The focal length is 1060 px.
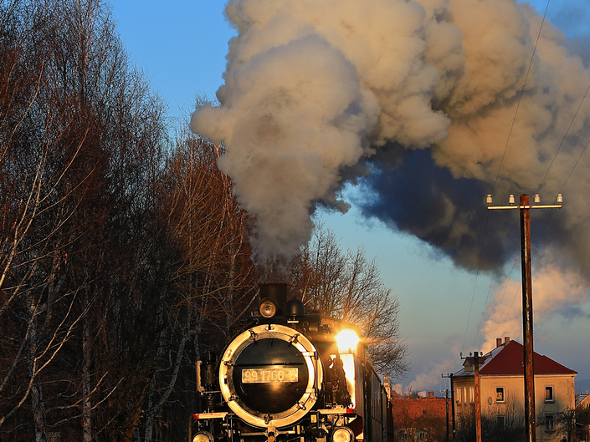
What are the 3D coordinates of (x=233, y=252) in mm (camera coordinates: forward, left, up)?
(34324, 2008, -1028)

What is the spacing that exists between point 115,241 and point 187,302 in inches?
205

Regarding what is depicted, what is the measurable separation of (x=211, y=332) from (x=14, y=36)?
17276mm

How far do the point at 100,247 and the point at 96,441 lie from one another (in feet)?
38.3

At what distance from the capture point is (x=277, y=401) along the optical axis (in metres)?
17.4

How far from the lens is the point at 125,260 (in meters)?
29.0

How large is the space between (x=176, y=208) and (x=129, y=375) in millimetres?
5576

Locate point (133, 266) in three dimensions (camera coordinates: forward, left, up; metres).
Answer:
(29.92, 4.56, -1.28)

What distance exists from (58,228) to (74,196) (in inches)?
70.6

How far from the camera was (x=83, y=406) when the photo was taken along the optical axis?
91.7 feet

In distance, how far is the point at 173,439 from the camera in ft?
152

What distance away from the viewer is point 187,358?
36775 millimetres

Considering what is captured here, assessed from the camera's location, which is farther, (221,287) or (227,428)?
(221,287)

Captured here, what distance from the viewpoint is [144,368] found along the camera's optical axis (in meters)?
30.5

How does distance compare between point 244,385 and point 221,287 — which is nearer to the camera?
point 244,385

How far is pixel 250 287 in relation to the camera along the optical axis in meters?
38.1

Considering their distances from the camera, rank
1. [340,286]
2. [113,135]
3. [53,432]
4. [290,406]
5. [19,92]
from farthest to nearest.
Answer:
[340,286] → [53,432] → [113,135] → [19,92] → [290,406]

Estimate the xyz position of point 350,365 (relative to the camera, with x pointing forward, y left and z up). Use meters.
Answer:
(19.68, -1.01, -2.67)

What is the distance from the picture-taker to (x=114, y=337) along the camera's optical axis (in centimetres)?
2911

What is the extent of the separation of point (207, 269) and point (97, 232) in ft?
24.3

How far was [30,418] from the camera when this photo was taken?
116ft

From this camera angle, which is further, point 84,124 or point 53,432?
point 53,432

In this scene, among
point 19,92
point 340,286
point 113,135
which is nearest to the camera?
point 19,92
